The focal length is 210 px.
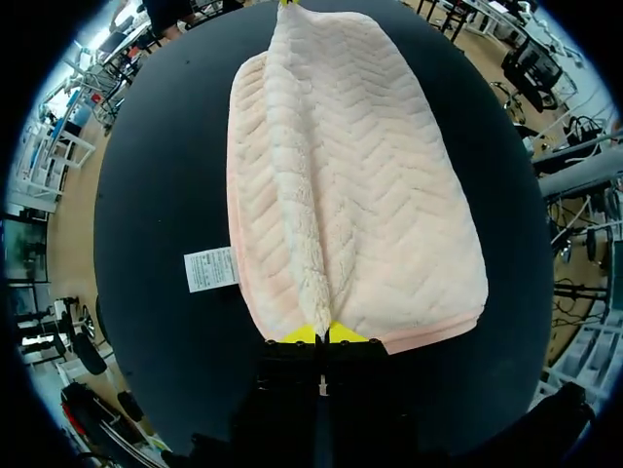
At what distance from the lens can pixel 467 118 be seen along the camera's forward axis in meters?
0.16

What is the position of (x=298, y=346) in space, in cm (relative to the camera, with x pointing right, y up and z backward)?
(-0.9, -4.5, -8.1)

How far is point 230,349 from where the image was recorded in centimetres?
14.9

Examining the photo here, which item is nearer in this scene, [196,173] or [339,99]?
[339,99]

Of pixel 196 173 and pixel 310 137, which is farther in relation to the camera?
pixel 196 173

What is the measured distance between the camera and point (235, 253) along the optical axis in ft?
0.49

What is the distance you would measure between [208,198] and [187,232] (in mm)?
37

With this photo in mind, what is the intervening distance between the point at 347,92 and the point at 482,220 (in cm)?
17.0

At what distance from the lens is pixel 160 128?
0.567 feet

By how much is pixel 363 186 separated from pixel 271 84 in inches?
4.26

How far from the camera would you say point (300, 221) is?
0.353ft

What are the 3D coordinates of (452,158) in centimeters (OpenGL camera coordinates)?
(12.9, 8.1, -15.9)

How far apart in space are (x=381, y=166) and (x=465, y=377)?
0.23 metres

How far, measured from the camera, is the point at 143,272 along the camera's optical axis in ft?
0.51

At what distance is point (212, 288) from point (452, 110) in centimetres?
29.9

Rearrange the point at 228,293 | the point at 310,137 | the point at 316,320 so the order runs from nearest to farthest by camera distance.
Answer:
the point at 316,320, the point at 310,137, the point at 228,293

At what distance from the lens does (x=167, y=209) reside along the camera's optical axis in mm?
162

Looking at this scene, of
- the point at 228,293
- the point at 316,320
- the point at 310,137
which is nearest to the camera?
the point at 316,320

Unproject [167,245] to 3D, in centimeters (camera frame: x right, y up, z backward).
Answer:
(-14.5, -0.4, -15.9)

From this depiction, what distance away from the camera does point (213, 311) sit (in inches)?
6.00

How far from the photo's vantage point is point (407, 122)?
0.450ft

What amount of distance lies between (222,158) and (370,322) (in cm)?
18.0

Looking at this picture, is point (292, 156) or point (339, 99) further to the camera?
point (339, 99)
